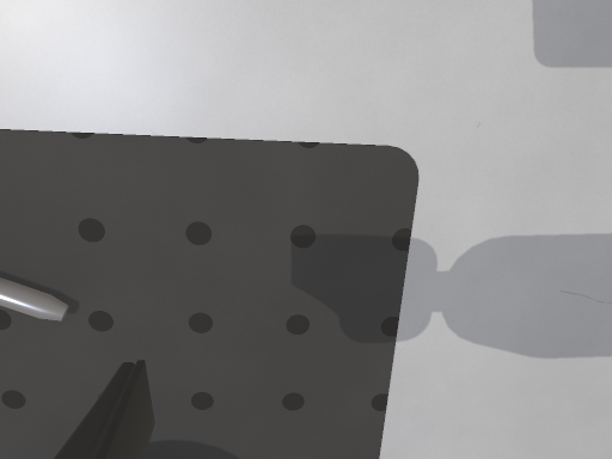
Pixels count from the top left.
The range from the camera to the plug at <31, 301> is 18.5 cm.
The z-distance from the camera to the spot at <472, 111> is 17.7 cm.
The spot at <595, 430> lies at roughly 23.3 cm from the camera.
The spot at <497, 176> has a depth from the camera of 18.6 cm.
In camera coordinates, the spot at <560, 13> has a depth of 16.7 cm.
